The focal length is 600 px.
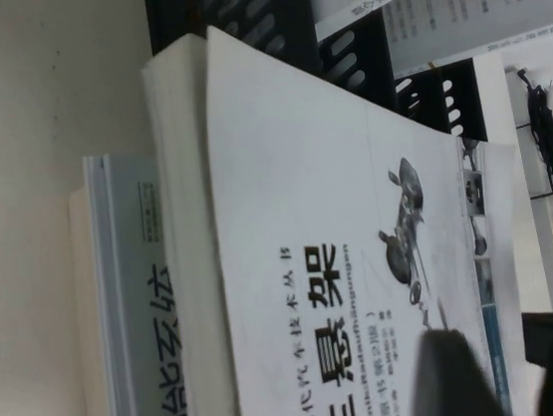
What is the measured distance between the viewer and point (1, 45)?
11.84 inches

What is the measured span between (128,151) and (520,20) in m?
0.217

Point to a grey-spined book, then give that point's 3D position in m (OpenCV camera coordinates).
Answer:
[138,304], at (-0.056, 0.040, 0.246)

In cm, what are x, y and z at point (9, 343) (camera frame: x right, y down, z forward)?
(-11.4, 5.8, 25.6)

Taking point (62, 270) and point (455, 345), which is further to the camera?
point (62, 270)

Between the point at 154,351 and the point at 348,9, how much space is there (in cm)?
18.3

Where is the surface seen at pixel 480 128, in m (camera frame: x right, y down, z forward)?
(0.149, -0.058, 0.446)

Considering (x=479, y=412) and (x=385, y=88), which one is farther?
(x=385, y=88)

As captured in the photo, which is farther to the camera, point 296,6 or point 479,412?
point 296,6

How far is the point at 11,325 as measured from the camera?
259 millimetres

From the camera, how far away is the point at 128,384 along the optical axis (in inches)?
9.36

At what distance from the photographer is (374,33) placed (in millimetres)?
351

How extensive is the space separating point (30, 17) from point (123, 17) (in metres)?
0.062

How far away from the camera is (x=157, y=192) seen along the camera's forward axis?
0.267 metres

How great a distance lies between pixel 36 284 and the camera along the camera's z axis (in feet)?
0.893

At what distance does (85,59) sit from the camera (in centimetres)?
33.6

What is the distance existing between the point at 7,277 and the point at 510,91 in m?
0.793

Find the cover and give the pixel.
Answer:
(323, 224)

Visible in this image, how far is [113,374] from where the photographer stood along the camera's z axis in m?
0.235
